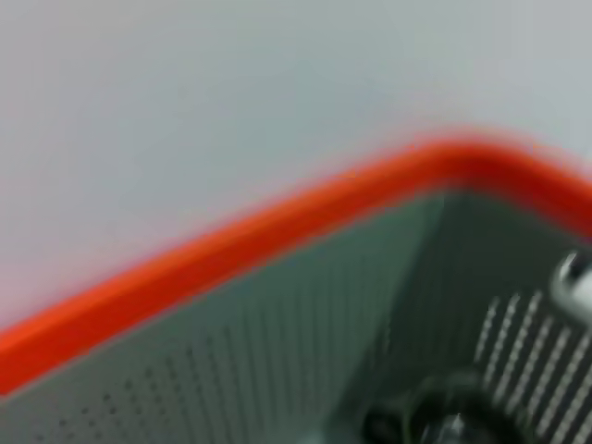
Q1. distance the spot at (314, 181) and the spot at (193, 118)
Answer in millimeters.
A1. 77 mm

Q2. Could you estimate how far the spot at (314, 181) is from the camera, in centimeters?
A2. 27.7 cm

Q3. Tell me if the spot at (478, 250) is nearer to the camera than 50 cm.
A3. Yep

